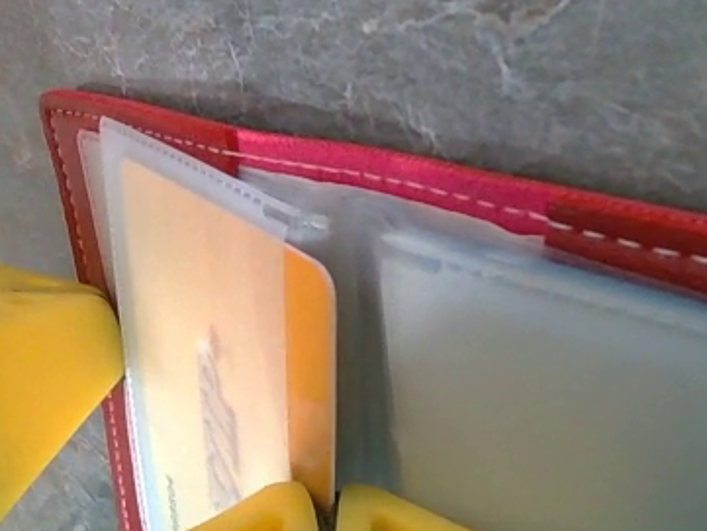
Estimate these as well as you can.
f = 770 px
distance camera to point (157, 414) = 5 in
Euclidean point (157, 414)–point (510, 381) = 3 in
point (232, 102) camera range = 4 in
point (329, 504) camera range = 3 in
camera-nearest of point (53, 2) and point (566, 265) = point (566, 265)
point (482, 194) distance to camera = 3 in
